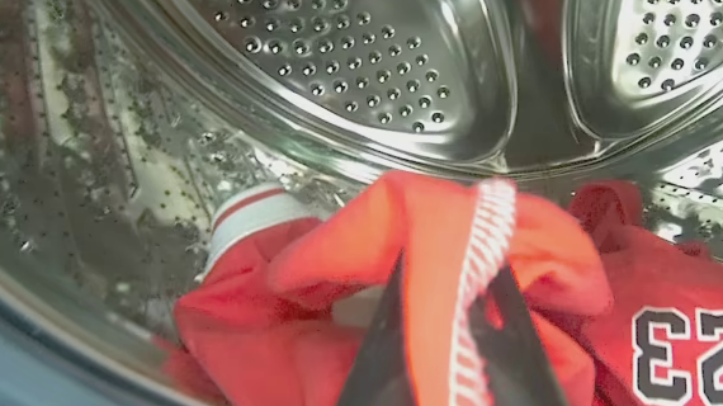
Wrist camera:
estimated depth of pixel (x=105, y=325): 20.9 cm
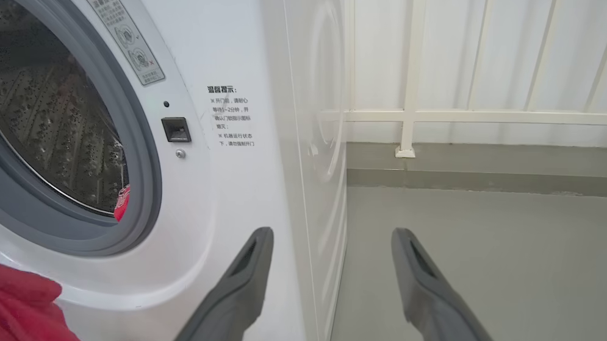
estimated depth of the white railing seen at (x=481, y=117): 112.0 cm
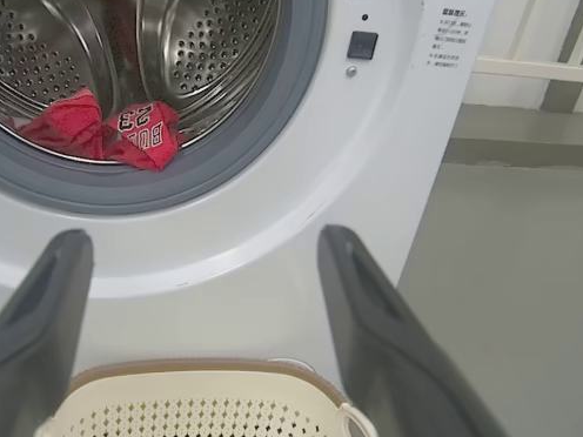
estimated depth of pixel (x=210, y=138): 52.5 cm
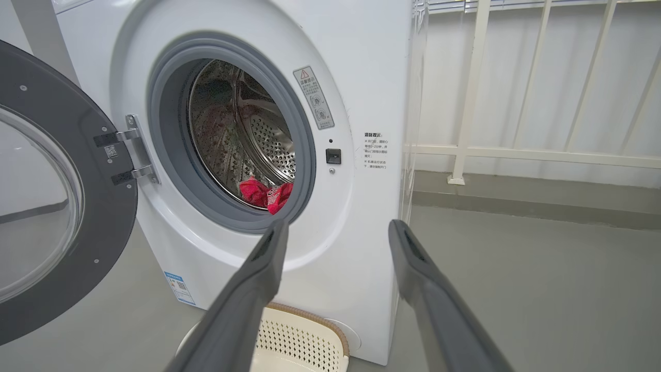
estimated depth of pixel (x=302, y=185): 41.3 cm
